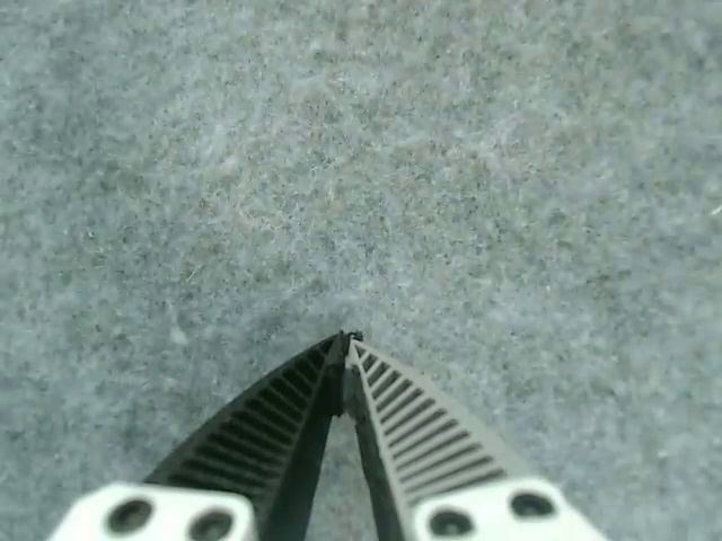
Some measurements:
Prompt: What's the range from the camera to pixel column 380, row 94?
Response: 13.4 cm

Prompt: which one is more distant pixel column 80, row 520 or pixel column 177, row 420
Response: Pixel column 177, row 420

Prompt: Give the depth of pixel column 600, row 319 relative to the camera.
Response: 12.3 cm

Prompt: am i right that pixel column 654, row 135 is further from camera than pixel column 239, row 449
Reply YES or NO.
Response: YES

Prompt: Looking at this photo, what's the depth of pixel column 361, row 491?
Response: 12.8 cm

Prompt: What distance is there between pixel column 177, row 420 and pixel column 239, row 449?
Response: 5.4 cm

Prompt: So how far is pixel column 80, row 520 from pixel column 380, row 94?
Response: 11.2 cm

